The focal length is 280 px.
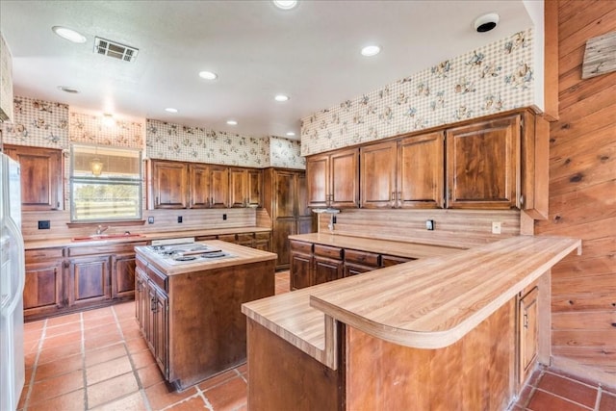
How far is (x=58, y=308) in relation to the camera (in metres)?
3.51

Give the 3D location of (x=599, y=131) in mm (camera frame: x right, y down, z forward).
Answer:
(2256, -574, 2207)

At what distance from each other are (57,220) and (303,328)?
178 inches

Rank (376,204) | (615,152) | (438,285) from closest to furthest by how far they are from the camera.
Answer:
(438,285)
(615,152)
(376,204)

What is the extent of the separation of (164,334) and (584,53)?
3.97 m

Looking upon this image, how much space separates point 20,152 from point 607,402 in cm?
623

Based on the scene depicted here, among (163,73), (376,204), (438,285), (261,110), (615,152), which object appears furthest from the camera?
(261,110)

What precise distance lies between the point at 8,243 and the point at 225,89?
2.35 meters

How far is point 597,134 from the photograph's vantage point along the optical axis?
7.27 ft

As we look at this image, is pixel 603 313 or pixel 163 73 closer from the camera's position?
pixel 603 313

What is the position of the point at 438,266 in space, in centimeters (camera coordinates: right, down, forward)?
(64, 30, 141)

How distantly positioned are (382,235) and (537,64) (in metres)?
2.19

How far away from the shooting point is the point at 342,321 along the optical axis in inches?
32.2

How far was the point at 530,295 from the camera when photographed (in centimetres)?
207

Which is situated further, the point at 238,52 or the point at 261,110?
the point at 261,110

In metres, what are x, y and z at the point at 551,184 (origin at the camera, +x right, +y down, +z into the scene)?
(2.08, -0.18, 2.43)

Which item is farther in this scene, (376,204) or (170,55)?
(376,204)

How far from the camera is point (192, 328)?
2.17 metres

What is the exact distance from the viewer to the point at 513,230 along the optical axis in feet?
8.32

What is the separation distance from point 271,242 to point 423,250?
10.8 ft

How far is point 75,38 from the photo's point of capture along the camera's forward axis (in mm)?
2236

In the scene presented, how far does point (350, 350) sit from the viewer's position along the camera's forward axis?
879mm

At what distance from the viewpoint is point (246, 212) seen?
5961mm
